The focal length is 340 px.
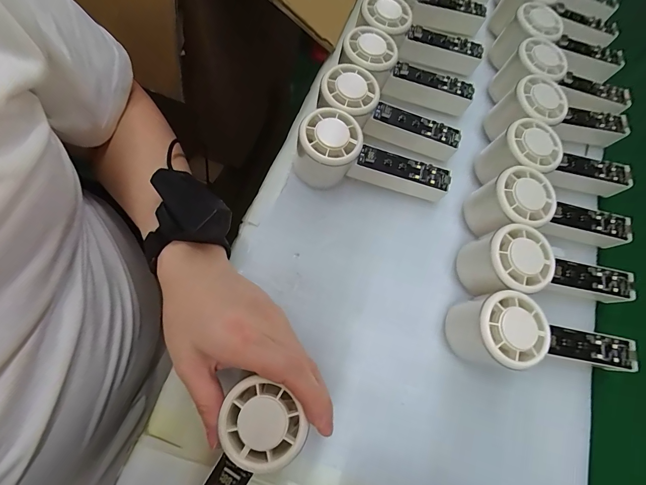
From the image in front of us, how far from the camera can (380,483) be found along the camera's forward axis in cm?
26.2

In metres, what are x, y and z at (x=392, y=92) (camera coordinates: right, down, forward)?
(0.077, -0.165, 0.377)

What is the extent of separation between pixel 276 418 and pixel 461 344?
0.548 feet

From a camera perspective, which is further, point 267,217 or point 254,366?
point 267,217

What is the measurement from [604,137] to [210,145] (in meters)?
0.531

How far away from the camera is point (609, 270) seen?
30.6cm

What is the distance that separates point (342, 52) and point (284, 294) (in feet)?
0.801

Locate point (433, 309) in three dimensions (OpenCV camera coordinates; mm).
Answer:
(99, 60, 307)

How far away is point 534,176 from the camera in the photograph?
0.305m

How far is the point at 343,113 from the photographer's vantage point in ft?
1.016

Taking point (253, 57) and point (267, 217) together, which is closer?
point (267, 217)

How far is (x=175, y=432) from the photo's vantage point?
262mm

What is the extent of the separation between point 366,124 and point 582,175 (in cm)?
22.2

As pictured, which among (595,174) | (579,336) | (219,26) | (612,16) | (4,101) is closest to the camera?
(4,101)

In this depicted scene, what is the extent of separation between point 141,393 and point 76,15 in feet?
1.223

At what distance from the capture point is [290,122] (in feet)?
1.512

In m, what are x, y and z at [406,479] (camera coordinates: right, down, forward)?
(0.064, 0.184, 0.265)

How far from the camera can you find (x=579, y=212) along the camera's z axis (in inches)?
12.80

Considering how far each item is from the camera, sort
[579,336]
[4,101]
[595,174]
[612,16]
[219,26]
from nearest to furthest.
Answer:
[4,101] < [579,336] < [595,174] < [219,26] < [612,16]

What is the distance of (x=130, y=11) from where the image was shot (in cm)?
39.7

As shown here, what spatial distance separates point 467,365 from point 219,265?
8.88 inches

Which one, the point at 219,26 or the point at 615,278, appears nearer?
the point at 615,278

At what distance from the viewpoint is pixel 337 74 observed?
32.6 centimetres
